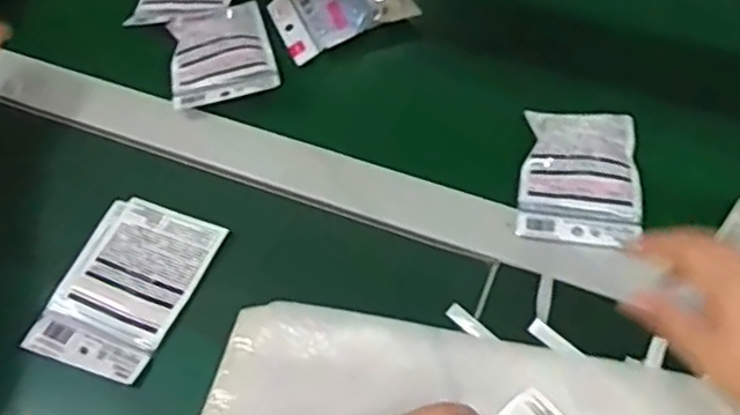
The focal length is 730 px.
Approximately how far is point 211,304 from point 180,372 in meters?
0.056

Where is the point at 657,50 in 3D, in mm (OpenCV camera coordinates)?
(308, -169, 777)

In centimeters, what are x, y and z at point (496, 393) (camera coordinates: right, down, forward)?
(8.8, 12.9, 50.5)

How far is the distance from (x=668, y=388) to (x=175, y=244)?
38.8 centimetres

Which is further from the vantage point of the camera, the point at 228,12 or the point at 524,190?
the point at 228,12

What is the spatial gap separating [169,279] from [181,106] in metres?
0.165

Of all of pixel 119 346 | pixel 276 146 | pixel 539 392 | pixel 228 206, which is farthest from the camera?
pixel 228 206

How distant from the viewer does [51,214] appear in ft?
2.146

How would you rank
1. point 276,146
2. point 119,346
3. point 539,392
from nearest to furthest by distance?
point 539,392 < point 119,346 < point 276,146

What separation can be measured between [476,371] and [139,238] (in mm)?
295

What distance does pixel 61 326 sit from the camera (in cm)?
56.6

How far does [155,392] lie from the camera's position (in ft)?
1.795

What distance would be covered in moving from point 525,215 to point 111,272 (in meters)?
0.335

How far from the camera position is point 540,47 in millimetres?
779

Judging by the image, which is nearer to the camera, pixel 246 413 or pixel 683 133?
pixel 246 413

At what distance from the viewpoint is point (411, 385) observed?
20.50 inches

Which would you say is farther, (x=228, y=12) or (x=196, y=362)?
(x=228, y=12)

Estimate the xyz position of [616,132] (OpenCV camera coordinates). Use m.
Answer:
(0.210, -0.064, 0.617)

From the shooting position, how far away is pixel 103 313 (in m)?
0.574

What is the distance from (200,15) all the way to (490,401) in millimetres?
457

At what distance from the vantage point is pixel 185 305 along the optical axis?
564mm

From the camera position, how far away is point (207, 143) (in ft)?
2.151

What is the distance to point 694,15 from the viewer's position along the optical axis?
2.497ft
